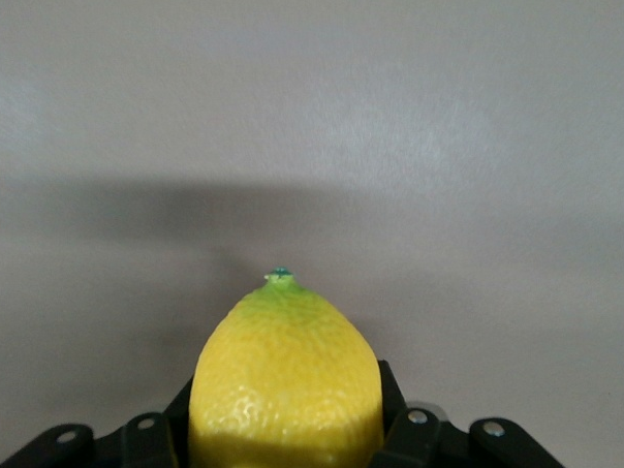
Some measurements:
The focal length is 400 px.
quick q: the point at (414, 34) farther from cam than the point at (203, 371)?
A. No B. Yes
B.

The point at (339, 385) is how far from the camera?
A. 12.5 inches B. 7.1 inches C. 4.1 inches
C.

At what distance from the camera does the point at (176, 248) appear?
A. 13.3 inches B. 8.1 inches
B.

